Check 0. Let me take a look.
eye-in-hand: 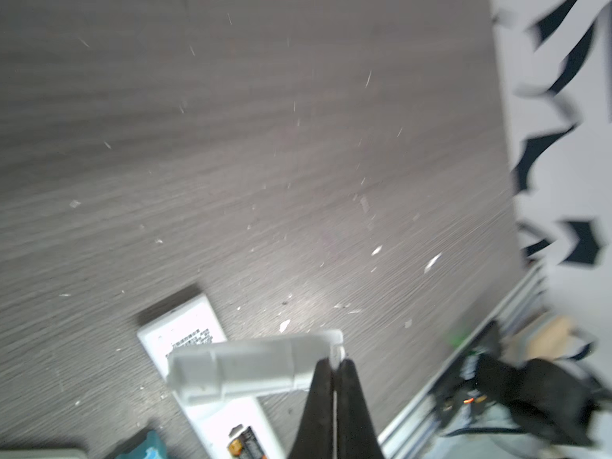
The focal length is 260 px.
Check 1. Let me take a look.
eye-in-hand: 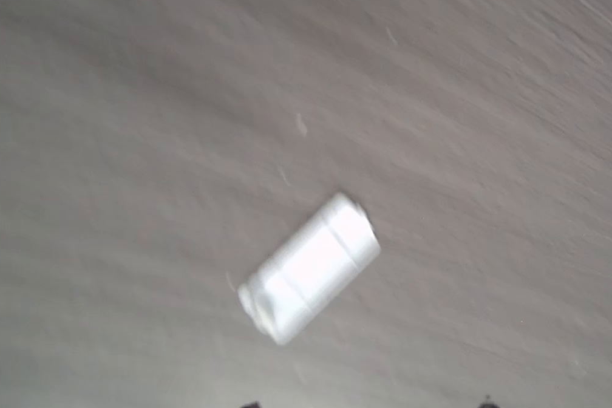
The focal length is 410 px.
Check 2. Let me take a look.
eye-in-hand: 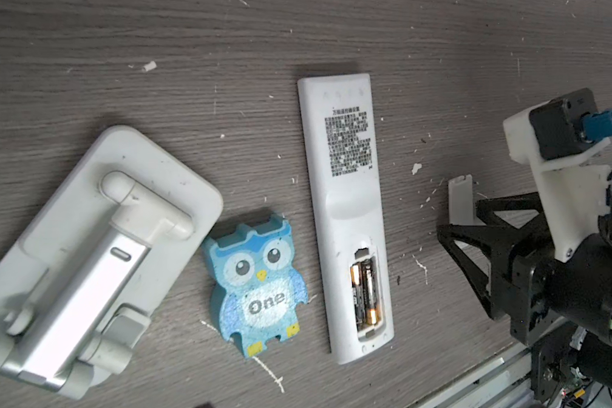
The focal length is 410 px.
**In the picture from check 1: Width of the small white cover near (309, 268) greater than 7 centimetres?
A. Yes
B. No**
B. No

